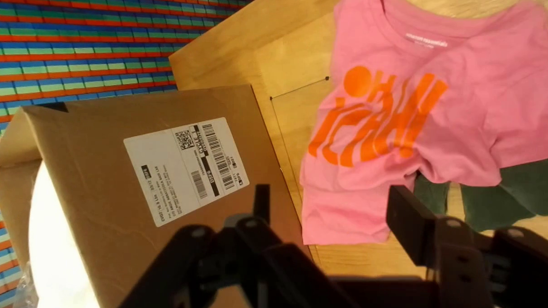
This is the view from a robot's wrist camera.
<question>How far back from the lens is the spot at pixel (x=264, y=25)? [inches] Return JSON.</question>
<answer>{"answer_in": 19}</answer>
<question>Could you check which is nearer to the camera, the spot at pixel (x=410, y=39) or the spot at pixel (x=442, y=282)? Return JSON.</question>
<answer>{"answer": "spot at pixel (x=442, y=282)"}</answer>
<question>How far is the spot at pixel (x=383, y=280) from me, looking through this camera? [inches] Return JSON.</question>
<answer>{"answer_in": 4}</answer>
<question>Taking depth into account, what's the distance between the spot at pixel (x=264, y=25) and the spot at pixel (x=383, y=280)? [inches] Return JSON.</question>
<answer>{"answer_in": 18}</answer>
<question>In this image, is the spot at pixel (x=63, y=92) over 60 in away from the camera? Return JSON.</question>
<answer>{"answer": false}</answer>
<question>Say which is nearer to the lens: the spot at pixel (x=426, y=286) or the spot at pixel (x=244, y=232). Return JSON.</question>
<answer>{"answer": "spot at pixel (x=426, y=286)"}</answer>
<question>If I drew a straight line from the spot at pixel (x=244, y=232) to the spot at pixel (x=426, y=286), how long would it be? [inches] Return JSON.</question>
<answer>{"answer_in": 2}</answer>
